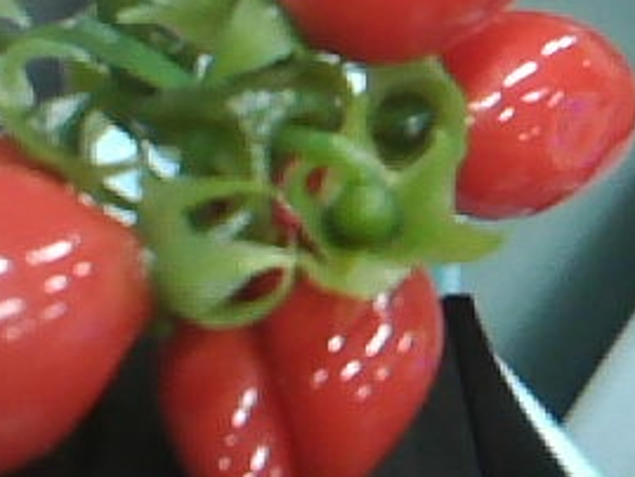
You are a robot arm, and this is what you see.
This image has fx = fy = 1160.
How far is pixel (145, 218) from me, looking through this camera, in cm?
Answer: Around 9 cm.
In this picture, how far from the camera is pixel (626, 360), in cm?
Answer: Around 94 cm.
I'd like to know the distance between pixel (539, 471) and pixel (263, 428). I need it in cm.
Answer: Around 2 cm.
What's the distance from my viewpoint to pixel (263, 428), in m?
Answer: Around 0.09 m.
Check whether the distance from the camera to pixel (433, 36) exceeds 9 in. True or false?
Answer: False.
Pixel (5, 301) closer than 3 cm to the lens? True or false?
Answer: False.
